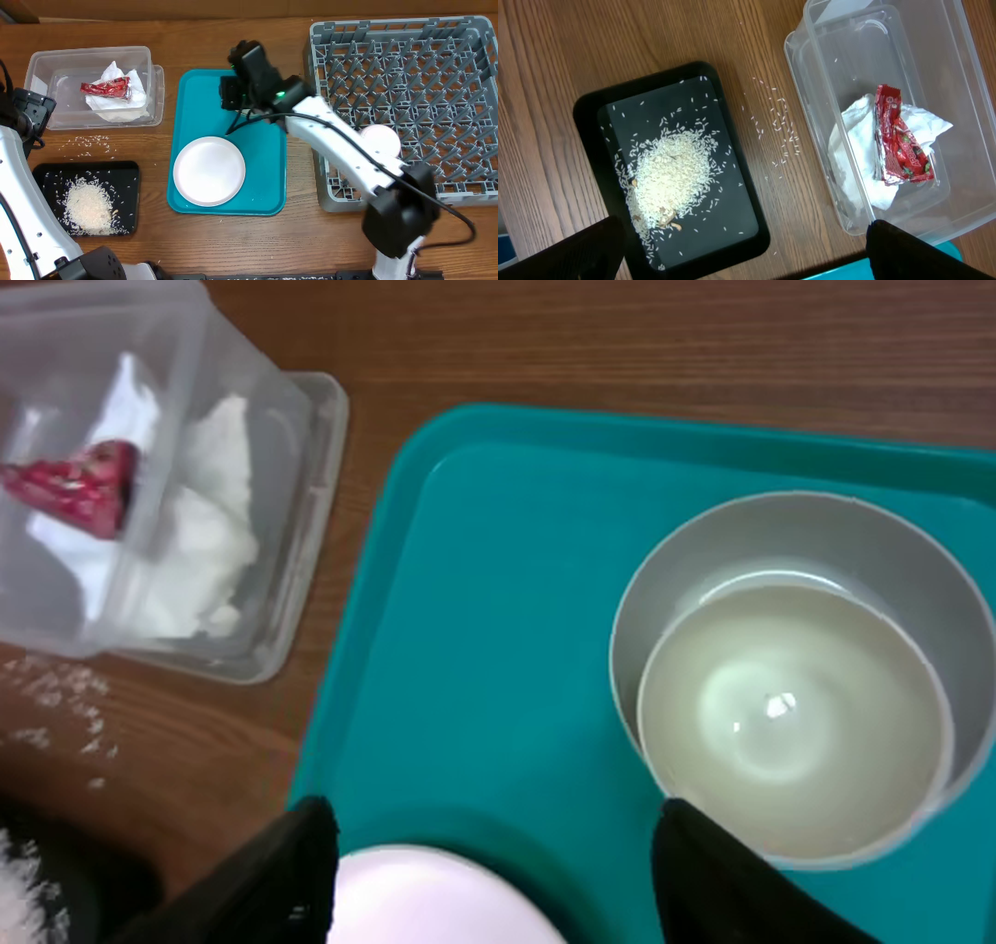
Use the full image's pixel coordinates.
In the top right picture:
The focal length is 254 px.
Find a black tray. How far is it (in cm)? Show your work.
Location: (586, 117)
Endpoints: (604, 199), (742, 153)
Span in pixels = √((742 - 604)² + (199 - 153)²) = 145 px
Actual span ≈ 19.3 cm
Depth = focal length × actual span / span in pixels = 254 × 19.3 / 145 = 33.8 cm
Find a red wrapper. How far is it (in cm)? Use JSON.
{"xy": [898, 136], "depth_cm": 33.3}
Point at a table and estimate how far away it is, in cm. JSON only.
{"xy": [544, 63], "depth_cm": 34.0}
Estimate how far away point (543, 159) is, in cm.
34.3
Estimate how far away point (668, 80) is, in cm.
34.6
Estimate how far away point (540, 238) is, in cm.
34.5
